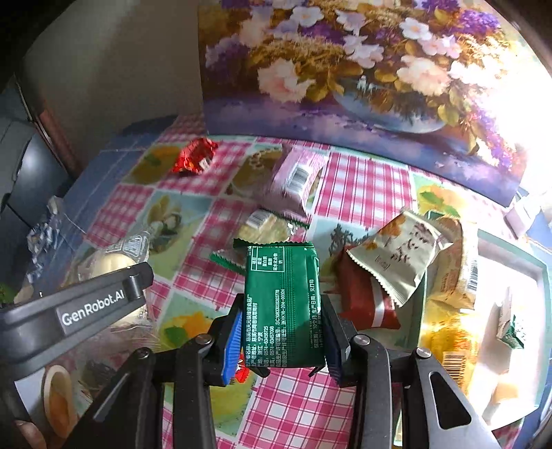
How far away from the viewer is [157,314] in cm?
19.0

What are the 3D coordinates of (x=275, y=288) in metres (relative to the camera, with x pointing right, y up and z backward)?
(-0.002, -0.023, -0.106)

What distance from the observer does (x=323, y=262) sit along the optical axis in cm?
20.4

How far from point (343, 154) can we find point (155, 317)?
322mm

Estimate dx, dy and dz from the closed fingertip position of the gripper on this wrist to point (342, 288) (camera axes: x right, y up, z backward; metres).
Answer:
(0.051, -0.002, -0.040)

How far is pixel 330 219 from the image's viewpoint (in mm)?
227

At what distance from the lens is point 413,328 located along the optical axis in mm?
152

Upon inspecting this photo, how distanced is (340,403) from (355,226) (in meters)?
0.177

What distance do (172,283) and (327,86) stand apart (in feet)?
1.049

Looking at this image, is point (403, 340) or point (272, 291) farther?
point (403, 340)

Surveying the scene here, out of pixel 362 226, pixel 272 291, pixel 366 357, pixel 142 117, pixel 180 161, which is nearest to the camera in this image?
pixel 366 357

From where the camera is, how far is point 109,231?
257 millimetres

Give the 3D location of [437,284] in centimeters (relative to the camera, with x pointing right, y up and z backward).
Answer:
(15.2, -4.0, -16.1)

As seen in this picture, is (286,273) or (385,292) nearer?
(286,273)

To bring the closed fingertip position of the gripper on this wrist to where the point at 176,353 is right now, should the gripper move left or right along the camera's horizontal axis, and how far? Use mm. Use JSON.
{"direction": "left", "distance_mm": 44}

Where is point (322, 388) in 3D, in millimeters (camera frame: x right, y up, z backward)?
(36, -122, -146)

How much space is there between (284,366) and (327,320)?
3.0cm

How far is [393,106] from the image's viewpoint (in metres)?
0.215

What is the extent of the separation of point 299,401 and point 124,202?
374 millimetres

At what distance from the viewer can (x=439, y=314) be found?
0.451 ft

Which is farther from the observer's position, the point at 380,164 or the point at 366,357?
the point at 380,164

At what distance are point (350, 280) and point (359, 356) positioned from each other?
3.98 inches

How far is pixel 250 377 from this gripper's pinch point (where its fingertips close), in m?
0.088

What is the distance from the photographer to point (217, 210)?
24.9 centimetres

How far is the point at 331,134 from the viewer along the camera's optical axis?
0.281 meters

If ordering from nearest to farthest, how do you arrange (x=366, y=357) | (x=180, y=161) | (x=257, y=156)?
(x=366, y=357), (x=180, y=161), (x=257, y=156)

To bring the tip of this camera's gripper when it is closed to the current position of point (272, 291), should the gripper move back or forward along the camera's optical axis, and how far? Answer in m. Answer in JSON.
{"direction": "back", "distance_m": 0.024}
